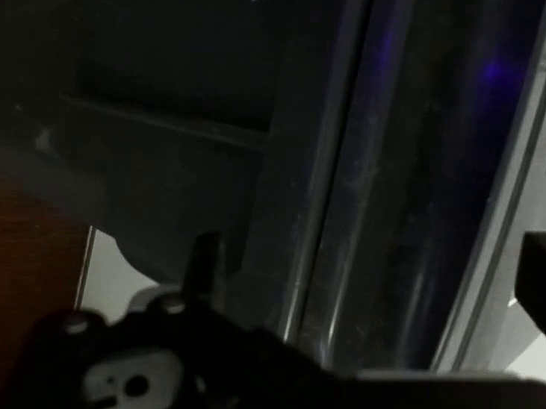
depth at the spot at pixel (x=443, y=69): 21.6 centimeters
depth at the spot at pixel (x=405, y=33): 20.5 centimeters
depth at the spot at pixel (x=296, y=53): 22.3 centimeters
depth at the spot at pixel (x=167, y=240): 31.3 centimeters
